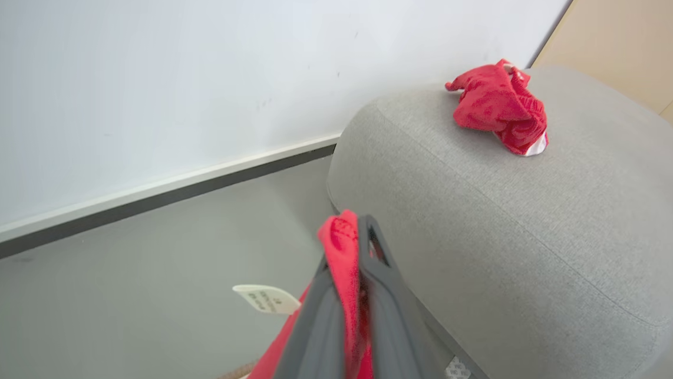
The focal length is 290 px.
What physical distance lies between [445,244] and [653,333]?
0.846ft

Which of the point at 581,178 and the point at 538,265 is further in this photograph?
the point at 581,178

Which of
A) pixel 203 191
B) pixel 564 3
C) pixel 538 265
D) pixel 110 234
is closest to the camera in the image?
pixel 538 265

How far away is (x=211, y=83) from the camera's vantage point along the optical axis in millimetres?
537

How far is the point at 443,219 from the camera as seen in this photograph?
39.8 centimetres

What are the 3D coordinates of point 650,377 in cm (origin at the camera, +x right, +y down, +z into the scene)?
(68.6, 41.0, 53.5)

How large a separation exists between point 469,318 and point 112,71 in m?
0.64

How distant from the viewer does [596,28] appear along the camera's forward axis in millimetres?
998

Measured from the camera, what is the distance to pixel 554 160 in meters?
0.42

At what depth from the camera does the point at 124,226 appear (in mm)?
581

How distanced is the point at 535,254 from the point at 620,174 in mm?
256

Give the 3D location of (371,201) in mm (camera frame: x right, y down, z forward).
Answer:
(60, 21, 483)

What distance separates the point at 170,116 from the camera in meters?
0.53

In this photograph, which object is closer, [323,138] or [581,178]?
[581,178]

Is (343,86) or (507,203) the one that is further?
(343,86)

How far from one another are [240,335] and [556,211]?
0.52 metres

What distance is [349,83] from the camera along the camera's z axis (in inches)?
30.20

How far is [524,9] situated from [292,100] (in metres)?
1.03

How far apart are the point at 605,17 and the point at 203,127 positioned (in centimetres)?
139.3

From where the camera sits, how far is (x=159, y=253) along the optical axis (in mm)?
558

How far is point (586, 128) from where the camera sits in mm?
517

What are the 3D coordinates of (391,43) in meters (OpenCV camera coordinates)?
(0.144, -0.386, 0.762)

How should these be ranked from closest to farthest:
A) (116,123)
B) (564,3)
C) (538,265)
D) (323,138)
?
(538,265)
(116,123)
(323,138)
(564,3)
